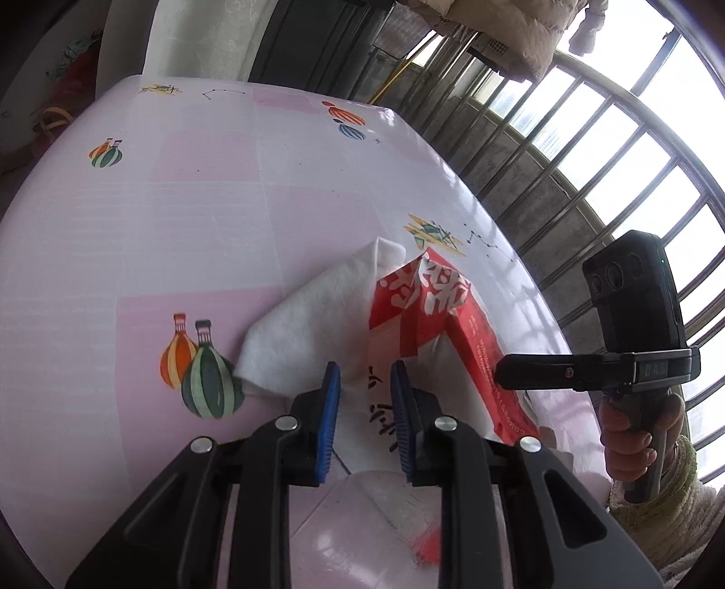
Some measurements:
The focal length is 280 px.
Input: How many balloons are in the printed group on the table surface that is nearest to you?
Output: There are two balloons in that group.
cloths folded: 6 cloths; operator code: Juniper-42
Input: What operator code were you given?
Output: Juniper-42
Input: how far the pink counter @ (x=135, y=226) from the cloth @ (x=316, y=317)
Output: 13.0cm
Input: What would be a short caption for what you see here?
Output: White cloth and red packaging on a patterned table
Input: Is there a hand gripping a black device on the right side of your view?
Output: Yes, there is.
